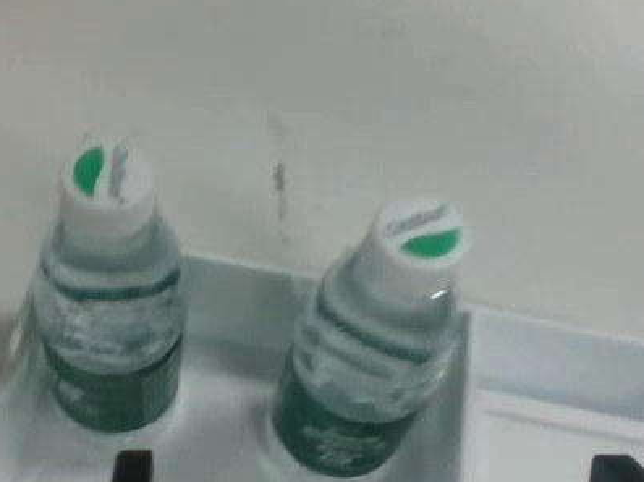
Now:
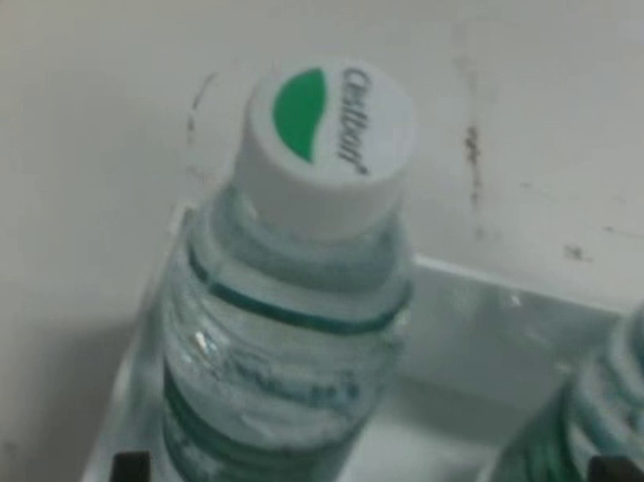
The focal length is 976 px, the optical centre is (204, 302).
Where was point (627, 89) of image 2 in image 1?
[391, 133]
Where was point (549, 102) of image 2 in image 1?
[334, 145]
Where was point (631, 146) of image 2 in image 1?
[393, 174]
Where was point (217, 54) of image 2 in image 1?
[91, 118]
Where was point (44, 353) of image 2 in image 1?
out of view
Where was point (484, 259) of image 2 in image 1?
[286, 258]
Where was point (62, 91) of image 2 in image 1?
out of view
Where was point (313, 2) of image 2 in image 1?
[162, 77]
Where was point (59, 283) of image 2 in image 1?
out of view
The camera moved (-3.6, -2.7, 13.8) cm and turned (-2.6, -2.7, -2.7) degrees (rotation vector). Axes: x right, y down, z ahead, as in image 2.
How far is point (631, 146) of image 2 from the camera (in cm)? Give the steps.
In image 1: (393, 174)
Lens distortion: small
With the camera's turn undone = (393, 174) rotated by (2.6, 2.7, 2.7) degrees = (450, 137)
Shift in x = 450 - 631 = -181 px
Pixels from centre = 450 - 204 = 246 px
Depth = (focal length × move right - pixels from centre × move ahead) / shift = (976 × (-3.6) - 246 × 13.8) / (-181) = (-3513.6 - 3394.8) / (-181) = -6908.4 / (-181) = 38.2 cm
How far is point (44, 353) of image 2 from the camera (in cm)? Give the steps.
In image 1: out of view, so can't triangulate
Estimated depth ≈ 34.2 cm
